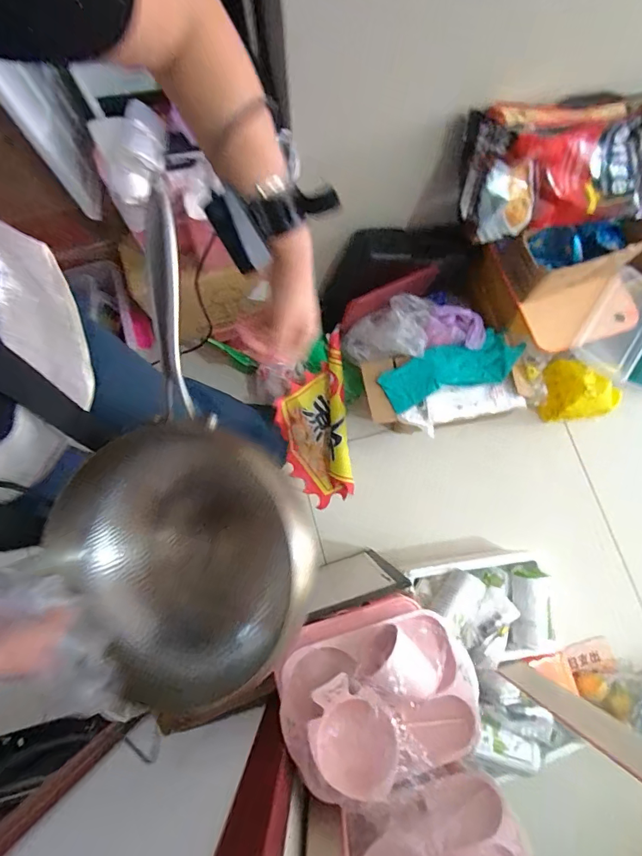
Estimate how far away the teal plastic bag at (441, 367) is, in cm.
111.0
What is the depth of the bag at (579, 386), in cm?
118.0
